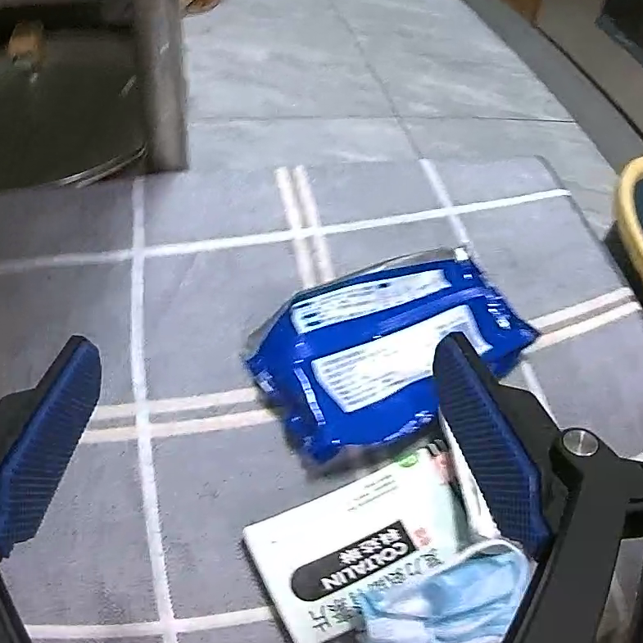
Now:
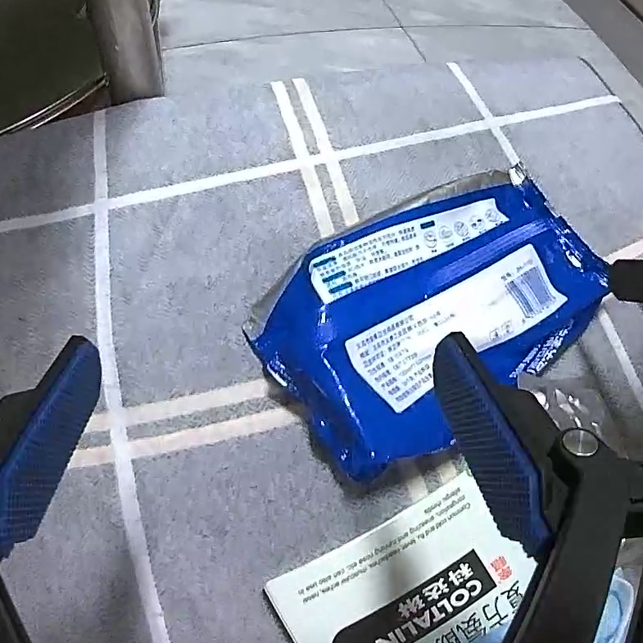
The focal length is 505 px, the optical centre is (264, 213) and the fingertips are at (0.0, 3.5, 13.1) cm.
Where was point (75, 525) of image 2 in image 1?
[103, 484]
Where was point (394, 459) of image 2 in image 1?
[344, 447]
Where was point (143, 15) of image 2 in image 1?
[180, 96]
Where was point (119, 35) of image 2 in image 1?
[161, 114]
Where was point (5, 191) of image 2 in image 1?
[58, 233]
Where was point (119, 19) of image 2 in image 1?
[162, 100]
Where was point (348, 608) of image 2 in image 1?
[303, 553]
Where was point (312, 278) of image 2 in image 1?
[292, 316]
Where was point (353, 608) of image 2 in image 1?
[307, 553]
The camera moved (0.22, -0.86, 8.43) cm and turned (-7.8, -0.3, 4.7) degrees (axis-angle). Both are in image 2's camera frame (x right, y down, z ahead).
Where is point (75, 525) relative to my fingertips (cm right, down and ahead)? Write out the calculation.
In image 1: (103, 484)
Lens distortion: too large to triangulate
Depth by eye ~ 16.6 cm
Right of the camera ~ -7.7 cm
Down from the camera ~ 12.7 cm
From the fingertips = (right, down, depth) - fingertips = (-7.7, 12.7, 16.6) - (0.0, 3.5, 13.1) = (-7.7, 9.2, 3.5) cm
Is that point where the fingertips would close? no
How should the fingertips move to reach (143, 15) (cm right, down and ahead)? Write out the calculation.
In image 1: (180, 96)
Lens distortion: too large to triangulate
Depth by eye ~ 28.3 cm
Right of the camera ~ -7.3 cm
Down from the camera ~ -12.0 cm
From the fingertips = (right, down, depth) - fingertips = (-7.3, -12.0, 28.3) - (0.0, 3.5, 13.1) = (-7.3, -15.5, 15.2) cm
Is that point where the fingertips would close? no
